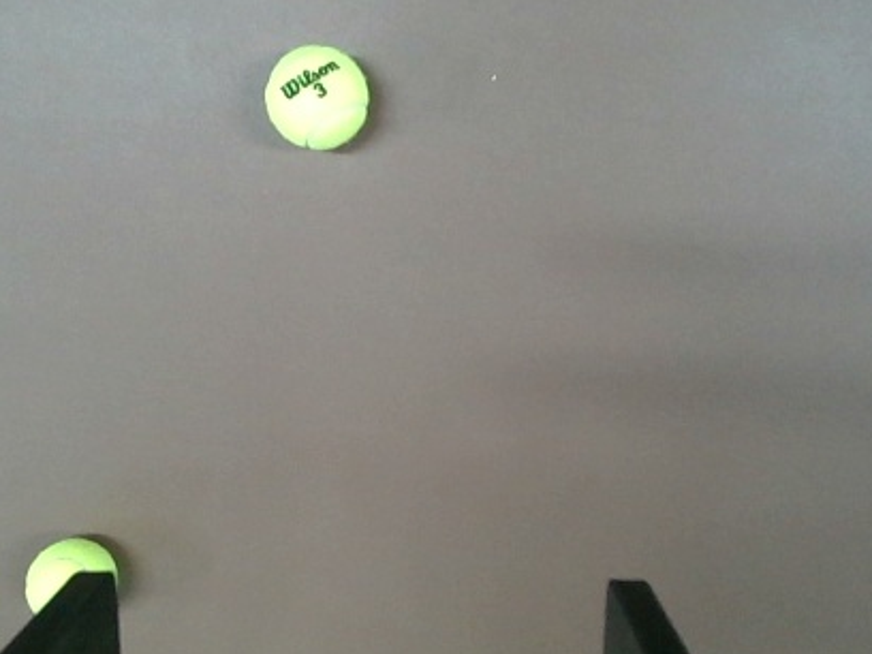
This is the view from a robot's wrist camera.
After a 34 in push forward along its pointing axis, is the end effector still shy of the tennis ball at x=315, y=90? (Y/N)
N

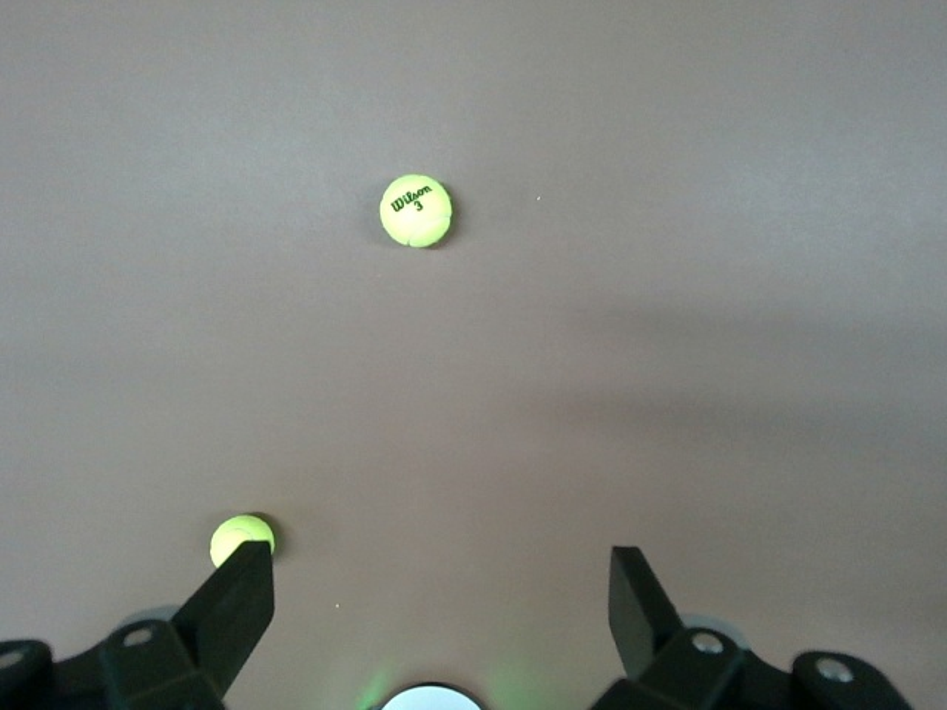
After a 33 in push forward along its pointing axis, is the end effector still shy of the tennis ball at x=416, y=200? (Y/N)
N

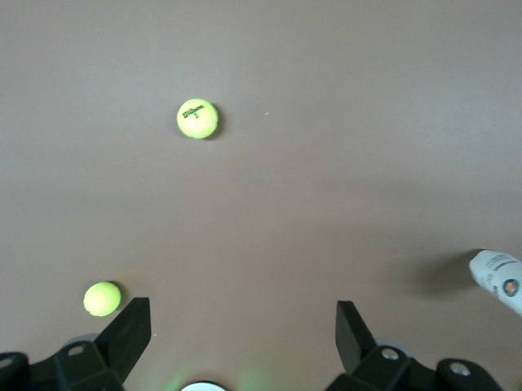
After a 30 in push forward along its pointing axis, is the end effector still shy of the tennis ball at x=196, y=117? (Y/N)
N

